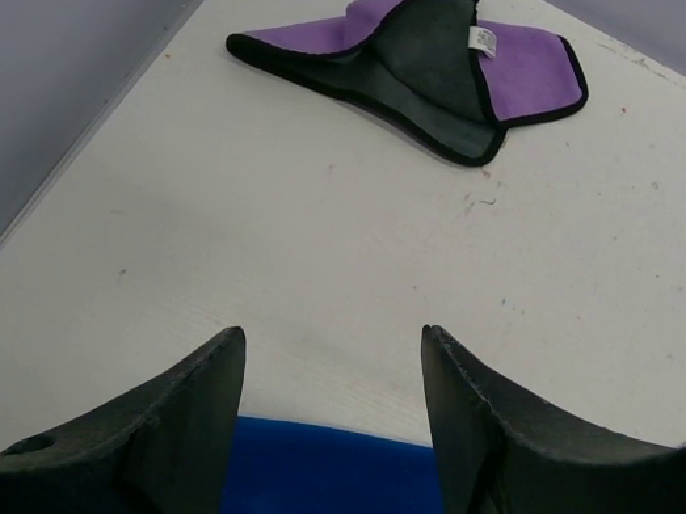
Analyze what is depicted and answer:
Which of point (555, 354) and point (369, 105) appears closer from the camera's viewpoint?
point (555, 354)

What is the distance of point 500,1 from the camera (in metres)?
0.534

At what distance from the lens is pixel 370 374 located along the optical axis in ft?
1.264

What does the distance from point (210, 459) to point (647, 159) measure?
53.4cm

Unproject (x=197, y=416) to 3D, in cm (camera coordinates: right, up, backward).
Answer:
(-2.8, -3.1, -10.1)

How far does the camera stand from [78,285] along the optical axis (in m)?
0.371

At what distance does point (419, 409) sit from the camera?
0.383 metres

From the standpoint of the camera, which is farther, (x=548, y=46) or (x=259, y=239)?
(x=548, y=46)

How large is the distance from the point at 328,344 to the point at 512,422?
31.4 cm

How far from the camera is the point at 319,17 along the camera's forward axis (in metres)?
0.484

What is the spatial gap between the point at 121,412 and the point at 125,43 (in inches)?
17.55

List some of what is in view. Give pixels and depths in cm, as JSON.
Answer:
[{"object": "purple towel", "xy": [531, 76], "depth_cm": 49.4}]

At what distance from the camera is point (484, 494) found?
80 mm

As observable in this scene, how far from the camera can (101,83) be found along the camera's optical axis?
437 mm

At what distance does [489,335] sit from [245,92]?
0.959ft

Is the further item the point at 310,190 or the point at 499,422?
the point at 310,190

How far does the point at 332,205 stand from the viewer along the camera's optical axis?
42.5cm

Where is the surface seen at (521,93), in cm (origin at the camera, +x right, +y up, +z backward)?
(17.4, 15.9, -48.7)
